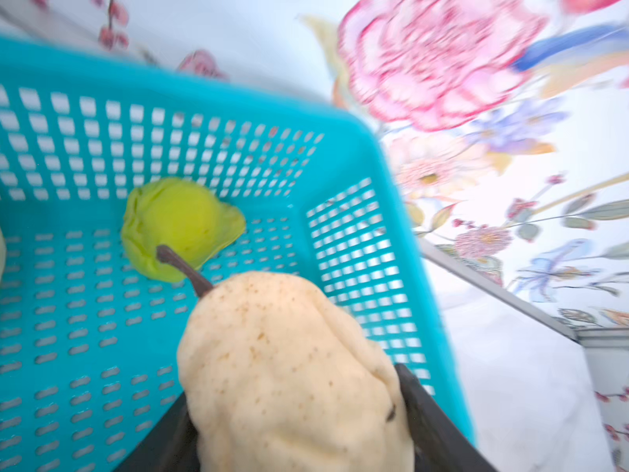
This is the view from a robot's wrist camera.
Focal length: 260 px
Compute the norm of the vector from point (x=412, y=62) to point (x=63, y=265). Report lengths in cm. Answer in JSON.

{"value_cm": 30}

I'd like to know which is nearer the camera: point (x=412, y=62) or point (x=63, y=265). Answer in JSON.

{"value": "point (x=63, y=265)"}

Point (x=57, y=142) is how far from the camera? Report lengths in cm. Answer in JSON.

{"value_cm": 14}

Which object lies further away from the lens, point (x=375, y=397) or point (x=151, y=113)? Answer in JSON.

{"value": "point (x=151, y=113)"}

